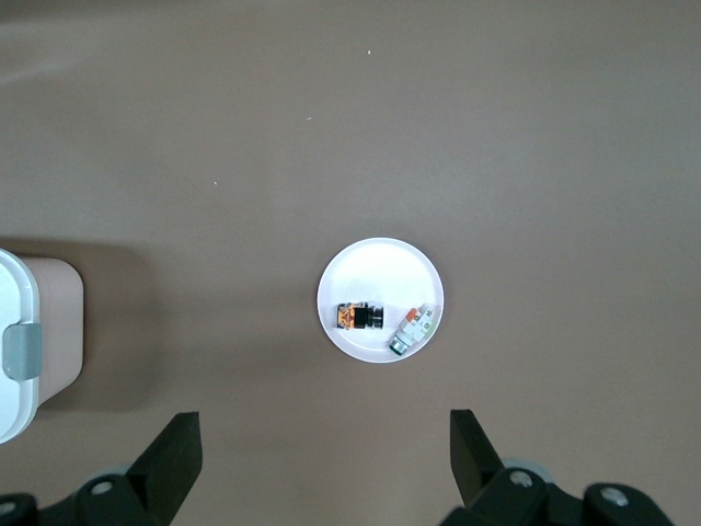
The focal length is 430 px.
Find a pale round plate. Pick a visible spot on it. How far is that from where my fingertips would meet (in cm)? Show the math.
Where the fingertips would meet: pixel (324, 419), depth: about 16.4 cm
Pale round plate: pixel (386, 273), depth: about 63.3 cm
Forward = object depth - fingertip depth = 63.3 - 16.4 = 46.9 cm
Right of the fingertips: about 6.0 cm
Down from the fingertips: about -4.7 cm
Total distance = sqrt(forward^2 + right^2 + down^2) = sqrt(46.9^2 + 6.0^2 + (-4.7)^2) = 47.5 cm
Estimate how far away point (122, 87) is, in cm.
61.8
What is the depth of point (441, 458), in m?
0.653
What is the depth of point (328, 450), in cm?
65.3
